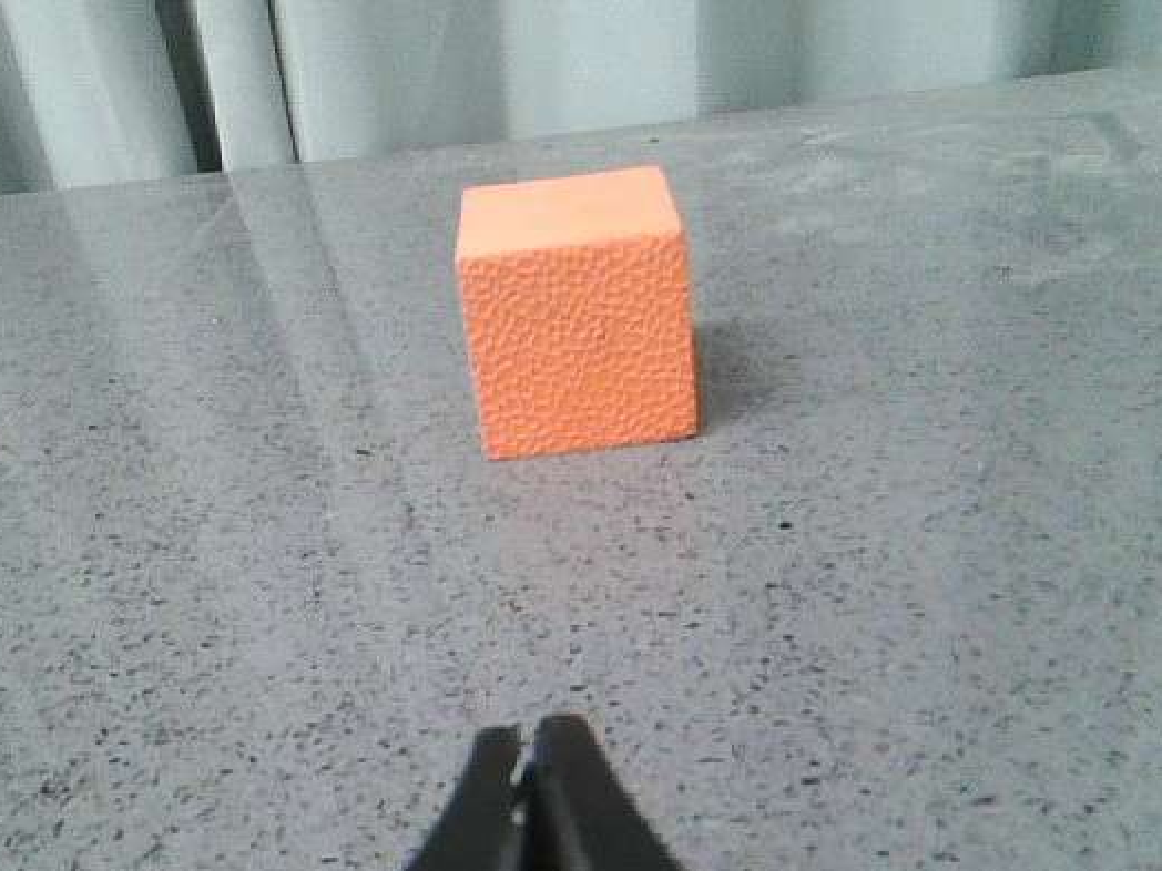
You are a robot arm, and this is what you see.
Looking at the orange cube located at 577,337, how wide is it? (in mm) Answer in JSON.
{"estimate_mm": 59}

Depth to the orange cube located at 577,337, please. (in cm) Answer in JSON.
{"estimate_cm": 28.7}

